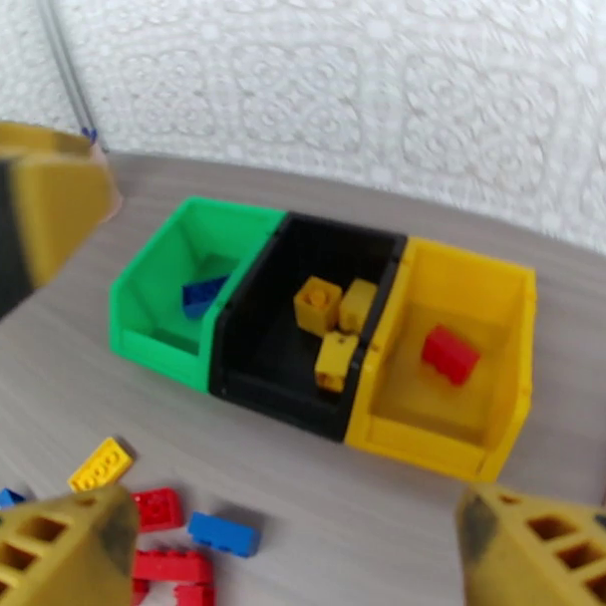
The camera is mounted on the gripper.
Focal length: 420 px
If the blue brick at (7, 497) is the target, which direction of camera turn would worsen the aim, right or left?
Right.
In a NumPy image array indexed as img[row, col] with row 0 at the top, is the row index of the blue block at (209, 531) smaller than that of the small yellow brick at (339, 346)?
No.
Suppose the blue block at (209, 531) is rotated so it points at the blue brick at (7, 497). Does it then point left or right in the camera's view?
Left.
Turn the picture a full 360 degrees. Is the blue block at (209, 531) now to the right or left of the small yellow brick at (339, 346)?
Left.
